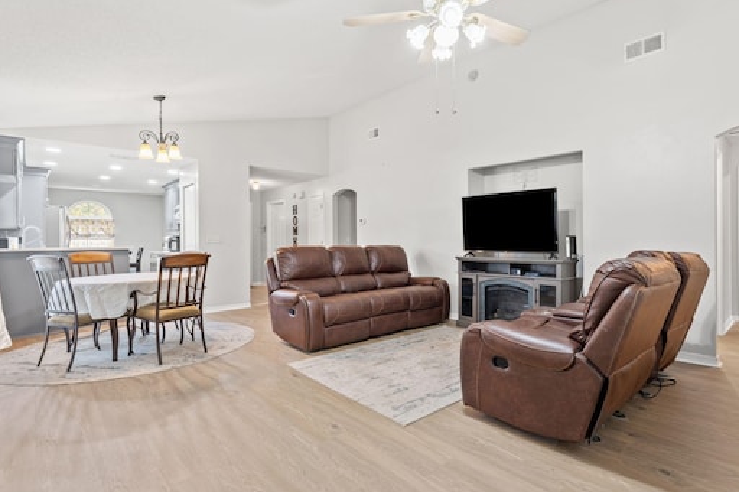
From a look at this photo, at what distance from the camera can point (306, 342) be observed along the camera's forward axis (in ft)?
13.5

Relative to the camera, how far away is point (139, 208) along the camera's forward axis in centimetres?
1196

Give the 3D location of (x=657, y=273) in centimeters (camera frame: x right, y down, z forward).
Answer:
(147, 14, 199)

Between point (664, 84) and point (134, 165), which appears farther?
point (134, 165)

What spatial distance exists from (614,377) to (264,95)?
534cm

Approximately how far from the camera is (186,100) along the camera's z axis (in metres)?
5.43

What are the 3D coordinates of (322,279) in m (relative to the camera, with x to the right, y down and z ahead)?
(-0.53, 0.38, 4.91)

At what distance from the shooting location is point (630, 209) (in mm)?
3834

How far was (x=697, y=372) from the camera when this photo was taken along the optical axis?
326 cm

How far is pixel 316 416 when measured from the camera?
2720 millimetres

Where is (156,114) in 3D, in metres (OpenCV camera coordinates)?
(-2.94, -1.85, 5.92)

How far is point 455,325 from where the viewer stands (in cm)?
527

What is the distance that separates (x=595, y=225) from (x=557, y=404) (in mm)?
2631

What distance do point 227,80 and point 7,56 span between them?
188 cm

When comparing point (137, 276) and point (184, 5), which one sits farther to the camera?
point (137, 276)

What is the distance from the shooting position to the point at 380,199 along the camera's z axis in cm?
673

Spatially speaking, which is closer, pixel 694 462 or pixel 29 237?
pixel 694 462

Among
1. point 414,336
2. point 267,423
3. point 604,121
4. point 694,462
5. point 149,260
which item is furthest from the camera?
point 149,260

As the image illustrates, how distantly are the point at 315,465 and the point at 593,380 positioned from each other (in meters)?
1.45

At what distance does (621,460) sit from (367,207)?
541 cm

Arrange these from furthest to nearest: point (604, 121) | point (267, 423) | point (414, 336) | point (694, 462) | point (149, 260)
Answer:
1. point (149, 260)
2. point (414, 336)
3. point (604, 121)
4. point (267, 423)
5. point (694, 462)

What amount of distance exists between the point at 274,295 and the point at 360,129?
3667 mm

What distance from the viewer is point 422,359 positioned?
3.83 metres
